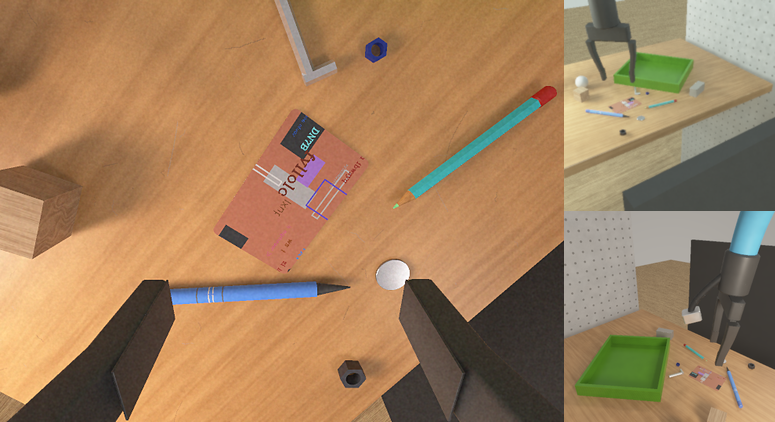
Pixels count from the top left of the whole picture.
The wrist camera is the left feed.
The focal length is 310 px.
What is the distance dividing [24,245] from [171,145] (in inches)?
3.35

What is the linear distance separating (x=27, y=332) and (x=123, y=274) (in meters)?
0.078

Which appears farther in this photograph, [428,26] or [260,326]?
[260,326]

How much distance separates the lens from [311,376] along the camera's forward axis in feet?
0.724

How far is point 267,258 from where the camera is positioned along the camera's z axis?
0.191 metres

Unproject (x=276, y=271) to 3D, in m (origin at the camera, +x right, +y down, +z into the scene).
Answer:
(-0.004, 0.038, 0.195)

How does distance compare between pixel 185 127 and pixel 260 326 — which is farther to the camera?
pixel 260 326

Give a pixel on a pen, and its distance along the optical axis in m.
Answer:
[252, 292], 0.188 m

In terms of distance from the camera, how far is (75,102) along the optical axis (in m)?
0.161

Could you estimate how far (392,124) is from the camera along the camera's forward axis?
17.2 centimetres

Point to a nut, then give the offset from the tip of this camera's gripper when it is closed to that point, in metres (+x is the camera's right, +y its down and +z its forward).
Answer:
(382, 50), offset (0.050, -0.111, 0.057)

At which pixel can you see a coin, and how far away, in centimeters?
(391,274), 19.7 centimeters

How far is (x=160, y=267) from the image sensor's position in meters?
0.190

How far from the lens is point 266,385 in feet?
0.725

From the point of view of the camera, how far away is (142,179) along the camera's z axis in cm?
17.4

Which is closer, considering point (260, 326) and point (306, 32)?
point (306, 32)

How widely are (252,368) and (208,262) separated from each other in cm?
8.6

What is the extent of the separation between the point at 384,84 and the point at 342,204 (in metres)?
0.069

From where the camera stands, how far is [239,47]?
0.157 m

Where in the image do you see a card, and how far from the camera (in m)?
(290, 192), 0.180 m

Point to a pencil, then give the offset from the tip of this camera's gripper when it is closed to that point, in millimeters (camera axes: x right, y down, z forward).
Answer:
(480, 144), offset (108, -66, 70)

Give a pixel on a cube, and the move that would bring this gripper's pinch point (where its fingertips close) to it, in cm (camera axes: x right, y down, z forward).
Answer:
[35, 210], offset (-11.7, -2.9, 4.3)

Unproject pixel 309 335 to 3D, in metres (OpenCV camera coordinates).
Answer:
(0.018, 0.085, 0.210)
